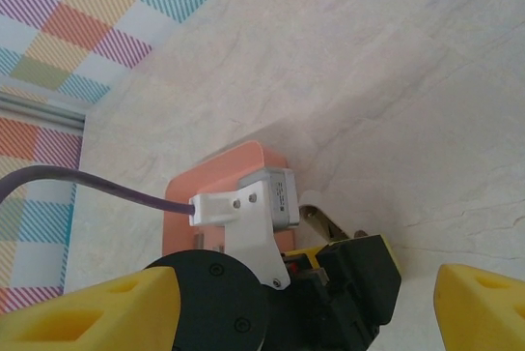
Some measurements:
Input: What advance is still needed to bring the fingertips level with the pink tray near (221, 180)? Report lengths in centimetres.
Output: Counting only the direction the gripper points, the pink tray near (221, 180) is ahead of the jaw tips by 34.2 centimetres.
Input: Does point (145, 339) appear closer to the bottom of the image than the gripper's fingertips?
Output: Yes.
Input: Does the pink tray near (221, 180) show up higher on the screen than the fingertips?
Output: Yes.
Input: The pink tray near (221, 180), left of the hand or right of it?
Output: With respect to the fingers, the pink tray near (221, 180) is located on the left.
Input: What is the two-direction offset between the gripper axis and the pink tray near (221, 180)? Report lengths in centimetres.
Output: Aligning the claw with the pink tray near (221, 180) in the end effector's frame takes 10.1 centimetres to the left and 18.3 centimetres down.
